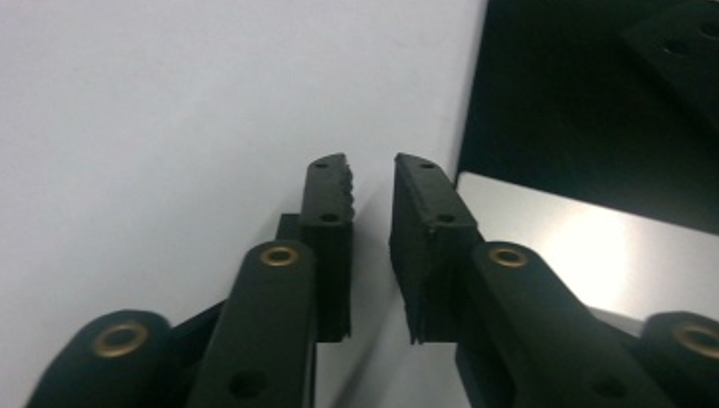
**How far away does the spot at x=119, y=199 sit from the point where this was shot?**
115 millimeters.

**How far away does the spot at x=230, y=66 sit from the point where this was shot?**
140 millimeters.

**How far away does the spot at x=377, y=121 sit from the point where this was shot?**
133 millimeters.

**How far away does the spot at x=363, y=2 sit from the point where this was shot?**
160 millimeters.

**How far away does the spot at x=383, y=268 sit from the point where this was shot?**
110 millimeters.

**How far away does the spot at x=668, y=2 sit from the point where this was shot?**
168 millimeters.

